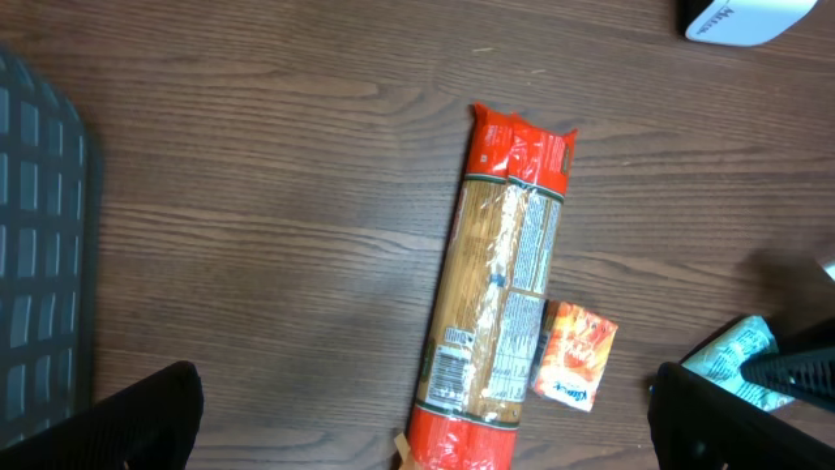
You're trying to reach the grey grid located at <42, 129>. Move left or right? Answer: Left
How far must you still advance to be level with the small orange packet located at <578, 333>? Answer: 19.5 centimeters
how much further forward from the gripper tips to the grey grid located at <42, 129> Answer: 17.5 centimeters
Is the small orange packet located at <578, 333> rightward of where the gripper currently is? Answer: Yes
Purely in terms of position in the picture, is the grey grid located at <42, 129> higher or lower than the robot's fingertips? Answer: Higher
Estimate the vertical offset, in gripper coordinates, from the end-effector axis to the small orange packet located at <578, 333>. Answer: 14.3 centimeters down
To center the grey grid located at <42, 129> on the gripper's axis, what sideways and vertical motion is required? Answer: 21.9 centimeters left / 2.1 centimeters up
